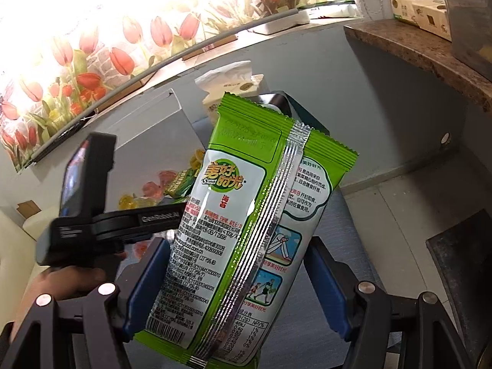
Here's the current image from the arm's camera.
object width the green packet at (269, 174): 59 mm
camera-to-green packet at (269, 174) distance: 107 mm
